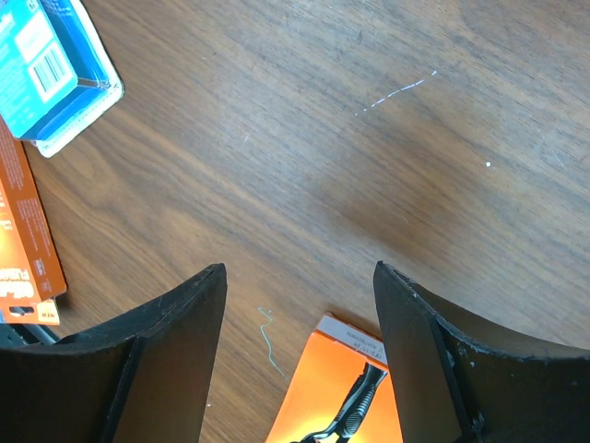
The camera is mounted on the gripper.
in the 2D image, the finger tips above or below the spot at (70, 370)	above
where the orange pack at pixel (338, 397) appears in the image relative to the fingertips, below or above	below
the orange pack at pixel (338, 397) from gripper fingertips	11 centimeters
